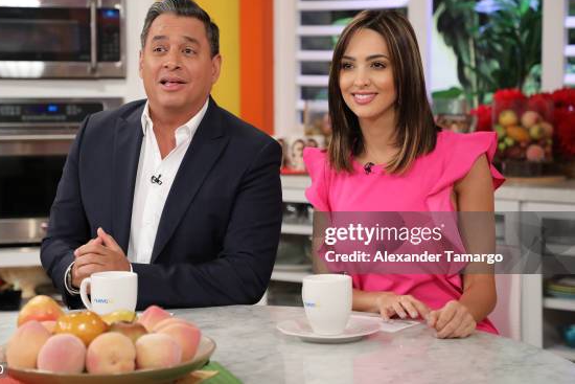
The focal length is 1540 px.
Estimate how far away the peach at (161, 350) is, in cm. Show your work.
Opposite edges: (135, 351), (182, 351)
Real size ≈ 6.8 cm
Size in pixels = 182 − 135 = 47 px
Depth = focal length × real size / size in pixels = 1540 × 6.8 / 47 = 222.8 cm
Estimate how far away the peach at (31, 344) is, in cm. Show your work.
Opposite edges: (37, 321), (15, 368)
Real size ≈ 7.6 cm
Size in pixels = √((37 − 15)² + (368 − 321)²) = 52 px
Depth = focal length × real size / size in pixels = 1540 × 7.6 / 52 = 225.1 cm
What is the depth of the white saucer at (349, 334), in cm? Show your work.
Opposite edges: (278, 330), (380, 326)
Real size ≈ 17.8 cm
Size in pixels = √((380 − 278)² + (330 − 326)²) = 102 px
Depth = focal length × real size / size in pixels = 1540 × 17.8 / 102 = 268.7 cm
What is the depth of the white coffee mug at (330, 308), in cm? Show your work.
Opposite edges: (326, 274), (326, 335)
Real size ≈ 10.6 cm
Size in pixels = 335 − 274 = 61 px
Depth = focal length × real size / size in pixels = 1540 × 10.6 / 61 = 267.6 cm
